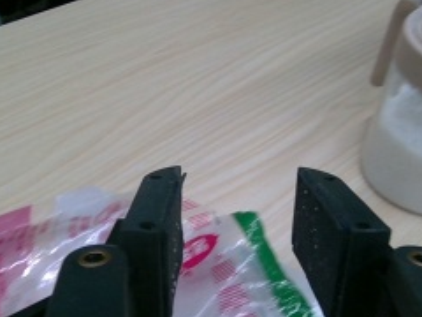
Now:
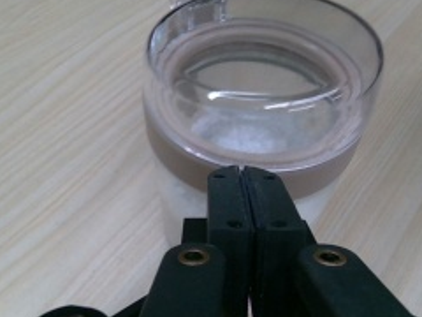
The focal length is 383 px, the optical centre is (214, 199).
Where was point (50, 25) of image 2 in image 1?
[256, 23]
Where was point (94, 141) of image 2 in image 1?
[297, 104]
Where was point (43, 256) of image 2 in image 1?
[262, 174]
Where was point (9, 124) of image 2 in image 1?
[230, 85]
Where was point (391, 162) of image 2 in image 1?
out of view
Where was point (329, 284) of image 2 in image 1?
on the gripper
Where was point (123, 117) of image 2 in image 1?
[321, 90]
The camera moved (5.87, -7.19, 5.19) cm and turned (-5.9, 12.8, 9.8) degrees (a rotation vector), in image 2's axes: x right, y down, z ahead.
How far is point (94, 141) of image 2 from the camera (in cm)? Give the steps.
Match in image 1: (297, 104)
Lens distortion: small
With the camera's turn undone = (297, 104) rotated by (5.9, -12.8, -9.8) degrees = (191, 57)
Parallax in x = 191 - 94 = 97 px
Pixels from centre = 191 - 214 = -23 px
Depth = (focal length * move right - pixels from centre * move ahead) / parallax = (383 * 5.87 - (-23) * 5.19) / 97 = (2248.21 - (-119.37)) / 97 = 2367.58 / 97 = 24.4 cm
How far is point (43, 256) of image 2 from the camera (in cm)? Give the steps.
Match in image 1: (262, 174)
Lens distortion: small
With the camera's turn undone = (262, 174) rotated by (5.9, -12.8, -9.8) degrees = (168, 134)
Parallax in x = 168 - 43 = 125 px
Pixels from centre = 168 - 214 = -46 px
Depth = (focal length * move right - pixels from centre * move ahead) / parallax = (383 * 5.87 - (-46) * 5.19) / 125 = (2248.21 - (-238.74)) / 125 = 2486.95 / 125 = 19.9 cm
